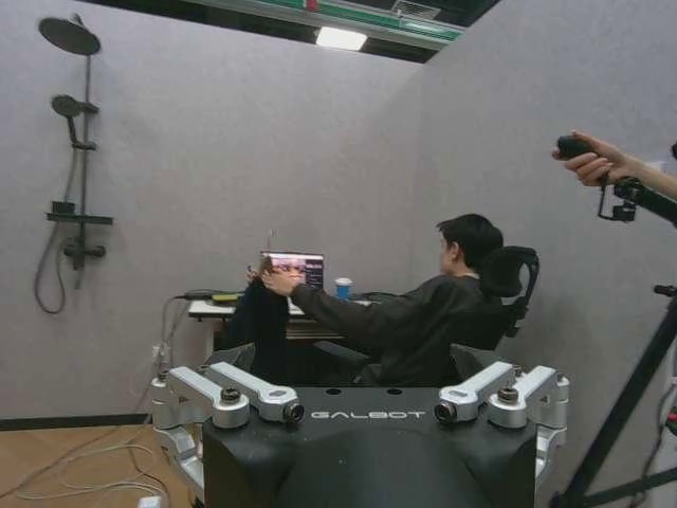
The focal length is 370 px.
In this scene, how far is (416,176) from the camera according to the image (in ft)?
7.49

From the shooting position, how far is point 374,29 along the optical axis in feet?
12.10

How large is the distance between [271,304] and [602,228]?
1042mm

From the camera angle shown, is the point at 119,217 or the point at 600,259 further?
the point at 119,217

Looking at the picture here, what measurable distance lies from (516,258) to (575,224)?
276 mm

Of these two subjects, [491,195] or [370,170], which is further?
[370,170]

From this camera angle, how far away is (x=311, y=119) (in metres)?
2.09

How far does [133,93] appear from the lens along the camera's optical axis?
1.81m

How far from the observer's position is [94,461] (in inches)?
63.36

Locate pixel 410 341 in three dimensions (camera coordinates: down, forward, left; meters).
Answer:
(0.327, 1.184, -0.234)

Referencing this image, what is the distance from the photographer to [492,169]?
162.1 centimetres

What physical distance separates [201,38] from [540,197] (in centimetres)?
178.9

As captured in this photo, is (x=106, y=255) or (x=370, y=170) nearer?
(x=106, y=255)

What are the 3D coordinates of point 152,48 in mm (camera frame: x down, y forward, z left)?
(-965, 1816, 933)

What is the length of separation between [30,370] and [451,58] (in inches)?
106.03

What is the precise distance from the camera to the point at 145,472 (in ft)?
5.13

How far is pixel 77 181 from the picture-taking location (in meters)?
1.76

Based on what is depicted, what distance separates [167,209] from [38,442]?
126.0 centimetres

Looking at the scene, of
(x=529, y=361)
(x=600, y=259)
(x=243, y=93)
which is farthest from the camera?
(x=243, y=93)

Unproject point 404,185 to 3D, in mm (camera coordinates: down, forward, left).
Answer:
(-338, 2290, -413)

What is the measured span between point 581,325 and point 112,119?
7.111 feet

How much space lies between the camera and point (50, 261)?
5.753 ft

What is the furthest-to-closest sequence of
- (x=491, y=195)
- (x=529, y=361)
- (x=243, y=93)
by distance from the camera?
(x=243, y=93)
(x=491, y=195)
(x=529, y=361)
